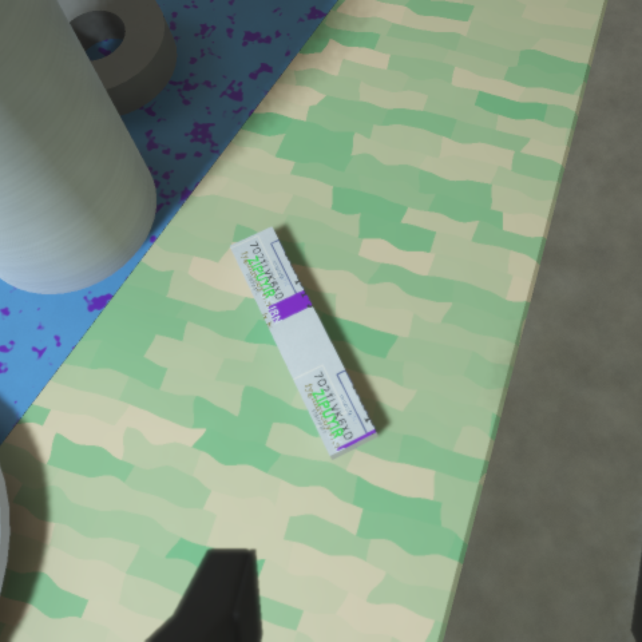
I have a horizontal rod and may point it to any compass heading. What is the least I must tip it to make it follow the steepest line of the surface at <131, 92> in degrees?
90°

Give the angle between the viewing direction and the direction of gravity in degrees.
23°

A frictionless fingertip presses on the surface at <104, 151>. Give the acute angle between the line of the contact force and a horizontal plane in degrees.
3°

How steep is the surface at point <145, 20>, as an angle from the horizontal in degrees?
0°

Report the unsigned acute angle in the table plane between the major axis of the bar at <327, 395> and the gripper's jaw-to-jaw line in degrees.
64°

